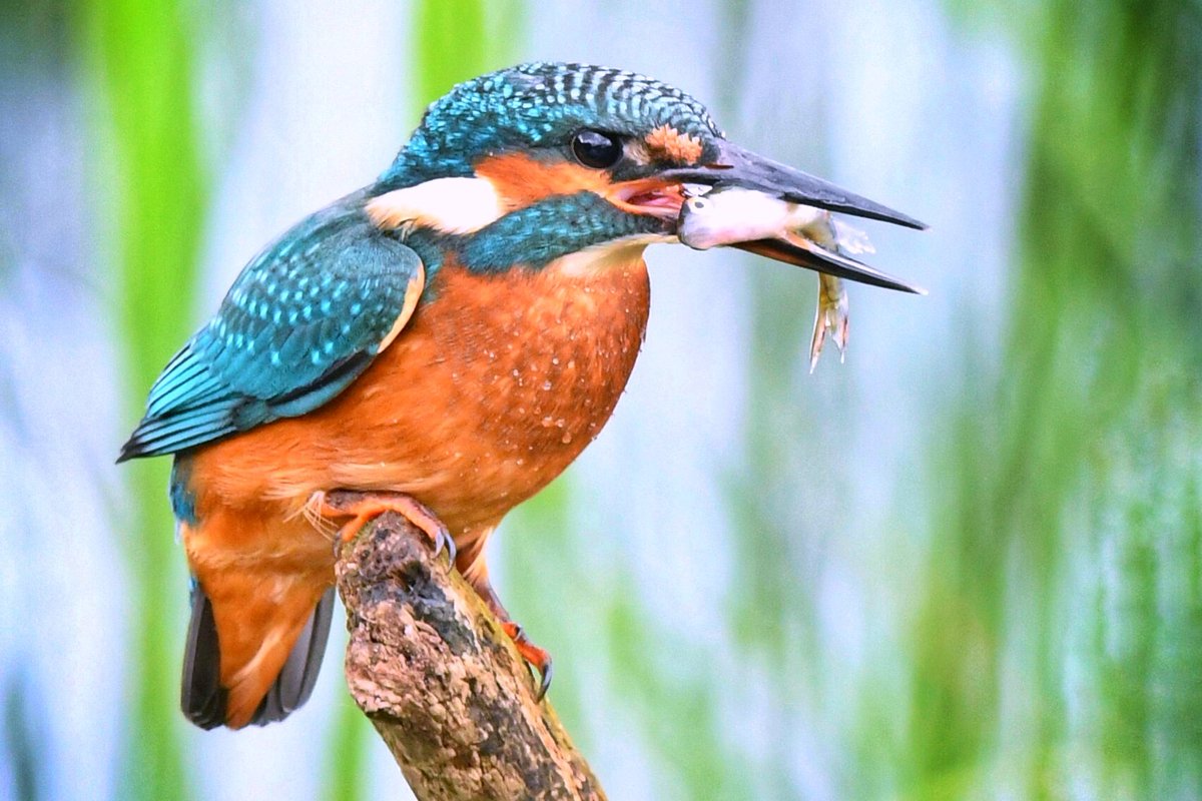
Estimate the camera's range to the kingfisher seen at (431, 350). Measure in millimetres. approx. 328mm
